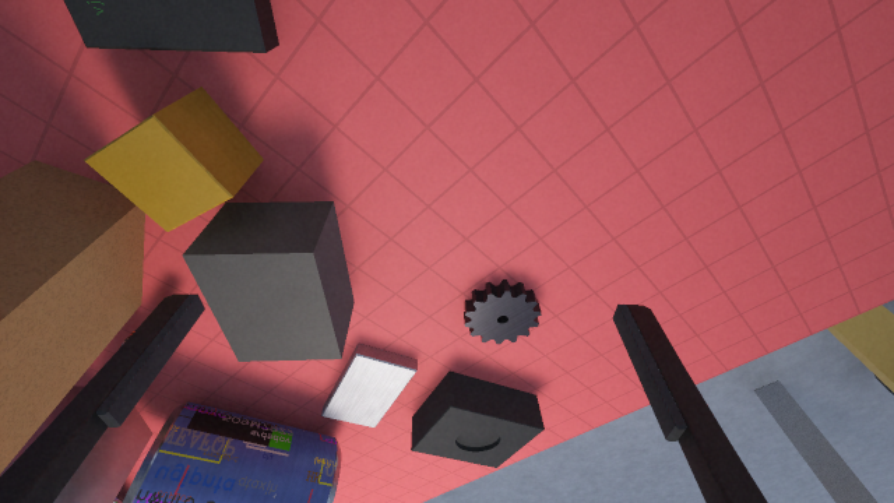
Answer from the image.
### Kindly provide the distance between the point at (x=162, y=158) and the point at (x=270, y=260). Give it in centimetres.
around 4.6 centimeters

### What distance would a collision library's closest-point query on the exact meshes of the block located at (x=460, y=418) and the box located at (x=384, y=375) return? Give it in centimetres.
around 2.3 centimeters

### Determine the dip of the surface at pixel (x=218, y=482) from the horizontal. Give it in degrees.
around 65 degrees

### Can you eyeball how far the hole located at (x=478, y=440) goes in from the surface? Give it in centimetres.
around 0.3 centimeters

